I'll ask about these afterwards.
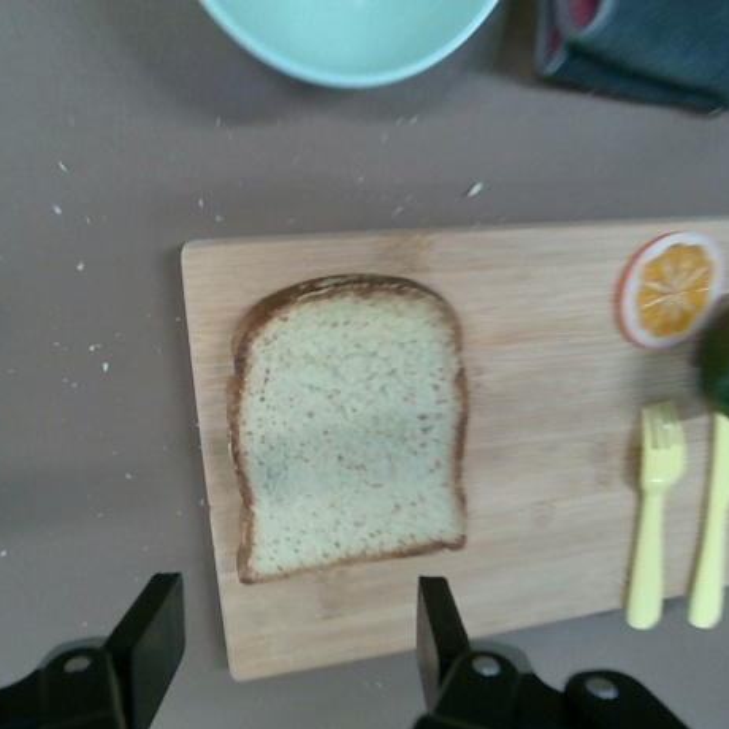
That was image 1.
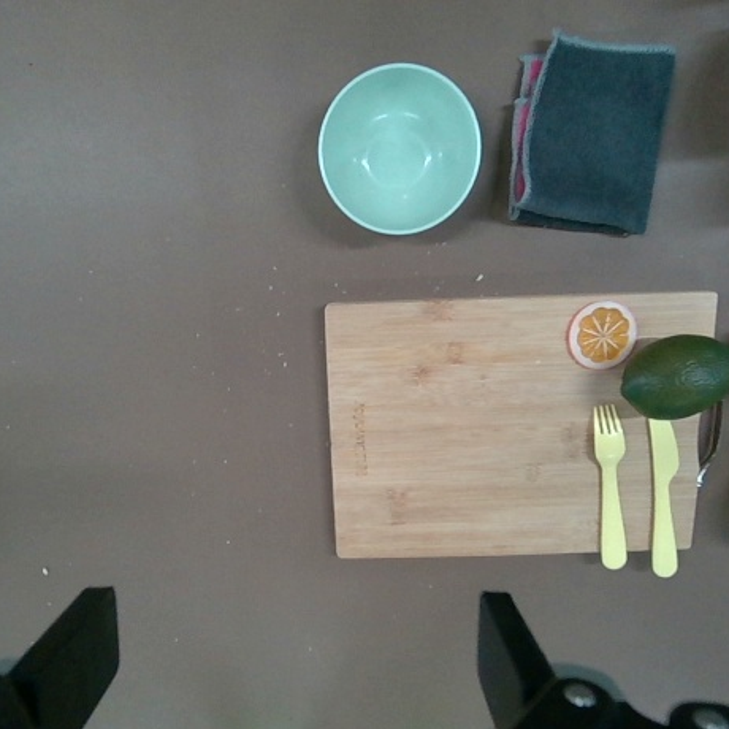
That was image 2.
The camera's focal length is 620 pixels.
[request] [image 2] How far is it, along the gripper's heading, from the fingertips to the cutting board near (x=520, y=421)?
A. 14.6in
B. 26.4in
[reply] A. 14.6in
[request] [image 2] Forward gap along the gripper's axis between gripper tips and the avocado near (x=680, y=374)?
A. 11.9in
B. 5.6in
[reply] A. 11.9in
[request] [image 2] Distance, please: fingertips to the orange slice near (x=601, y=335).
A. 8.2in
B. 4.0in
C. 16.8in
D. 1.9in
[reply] C. 16.8in
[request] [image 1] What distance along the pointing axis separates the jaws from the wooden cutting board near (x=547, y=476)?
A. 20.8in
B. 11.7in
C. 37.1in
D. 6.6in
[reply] D. 6.6in
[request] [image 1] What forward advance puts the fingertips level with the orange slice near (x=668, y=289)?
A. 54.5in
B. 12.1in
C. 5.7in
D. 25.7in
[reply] C. 5.7in
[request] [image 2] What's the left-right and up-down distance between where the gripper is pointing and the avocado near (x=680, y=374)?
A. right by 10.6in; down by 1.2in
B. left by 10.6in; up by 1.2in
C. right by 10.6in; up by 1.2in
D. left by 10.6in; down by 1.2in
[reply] C. right by 10.6in; up by 1.2in
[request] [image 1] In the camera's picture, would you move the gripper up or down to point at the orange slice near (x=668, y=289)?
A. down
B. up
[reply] B. up
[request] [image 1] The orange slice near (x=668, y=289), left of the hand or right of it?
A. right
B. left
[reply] A. right
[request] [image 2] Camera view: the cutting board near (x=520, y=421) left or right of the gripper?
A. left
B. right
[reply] B. right
